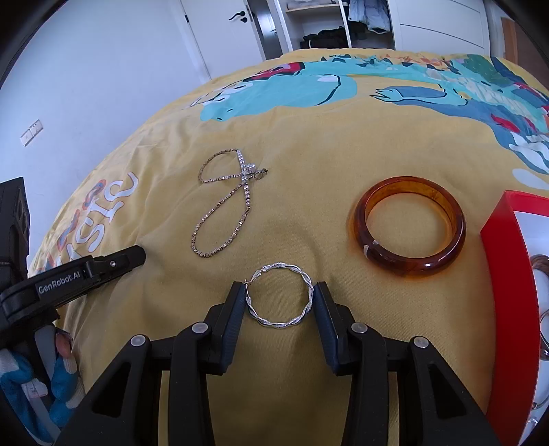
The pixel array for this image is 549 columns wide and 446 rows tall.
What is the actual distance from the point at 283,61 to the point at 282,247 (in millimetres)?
860

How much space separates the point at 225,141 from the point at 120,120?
1.635 m

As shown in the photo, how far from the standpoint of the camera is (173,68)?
4.509 ft

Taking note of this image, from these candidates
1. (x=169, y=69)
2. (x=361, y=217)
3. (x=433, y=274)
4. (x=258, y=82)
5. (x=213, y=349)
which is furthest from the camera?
(x=169, y=69)

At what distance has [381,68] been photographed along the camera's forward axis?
1.141ft

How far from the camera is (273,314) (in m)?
0.105

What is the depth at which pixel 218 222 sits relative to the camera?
0.512 feet

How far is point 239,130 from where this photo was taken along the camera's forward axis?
24.2cm

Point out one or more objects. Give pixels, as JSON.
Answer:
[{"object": "twisted silver hoop earring", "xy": [280, 296]}, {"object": "red jewelry box", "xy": [505, 274]}, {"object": "sparkly chain necklace", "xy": [227, 208]}, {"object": "amber bangle", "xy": [410, 225]}]

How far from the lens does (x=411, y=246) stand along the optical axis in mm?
106

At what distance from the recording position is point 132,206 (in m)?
0.214

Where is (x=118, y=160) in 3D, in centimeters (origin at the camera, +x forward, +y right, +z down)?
(36.7, -37.4, -17.2)

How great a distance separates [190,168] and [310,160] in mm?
139

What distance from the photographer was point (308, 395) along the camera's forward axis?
7.5 cm

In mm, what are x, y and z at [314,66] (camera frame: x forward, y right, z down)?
(441, 95, -461)

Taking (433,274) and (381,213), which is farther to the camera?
(381,213)

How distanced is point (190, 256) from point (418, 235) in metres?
0.153
